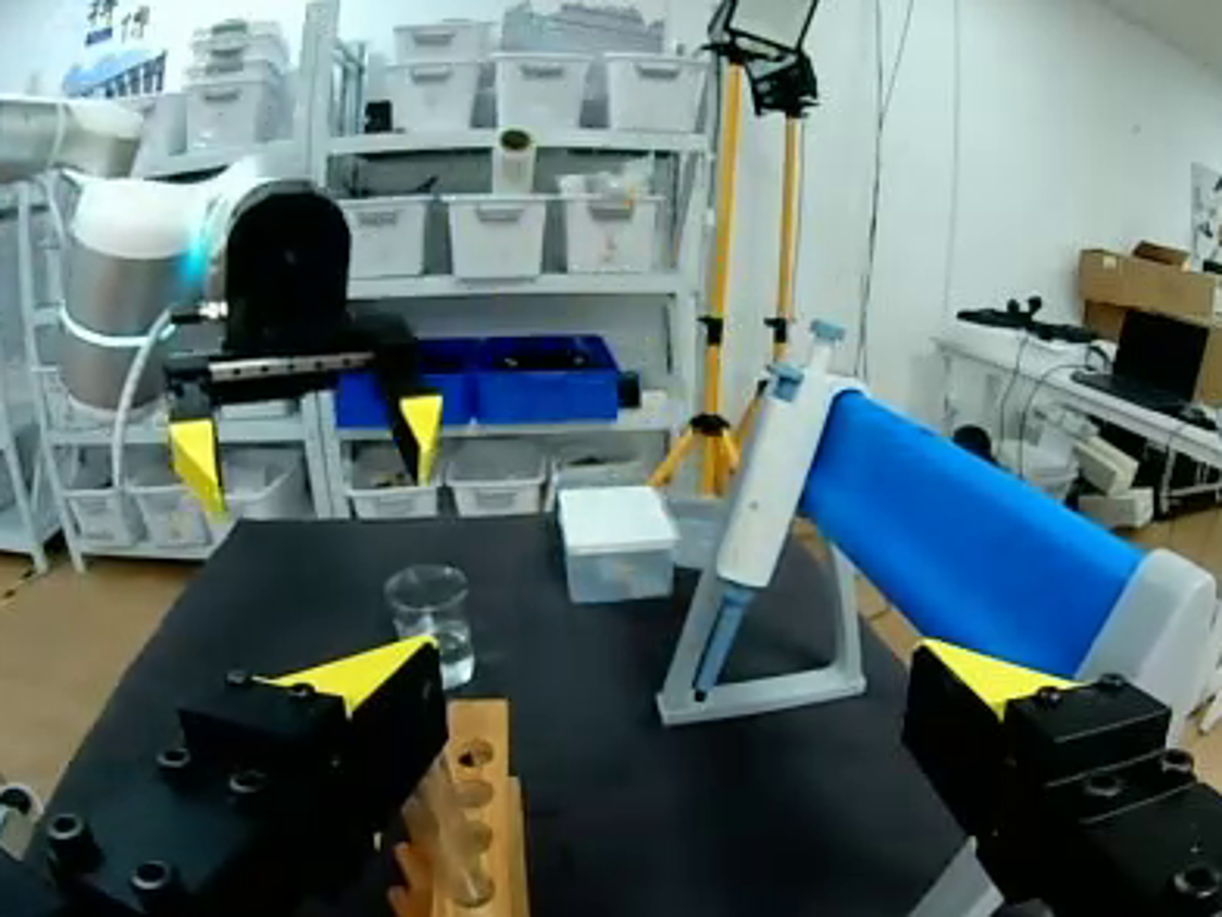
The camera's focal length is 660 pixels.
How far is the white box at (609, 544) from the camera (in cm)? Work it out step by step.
Real size ≈ 10.8 cm
Edge pixels: (563, 547), (679, 541)
Size in pixels = √((679 − 563)² + (547 − 541)²) = 116 px
Depth = focal length × real size / size in pixels = 660 × 10.8 / 116 = 61.4 cm
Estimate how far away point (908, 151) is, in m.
2.512
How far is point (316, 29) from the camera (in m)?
1.429
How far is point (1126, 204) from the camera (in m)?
2.873
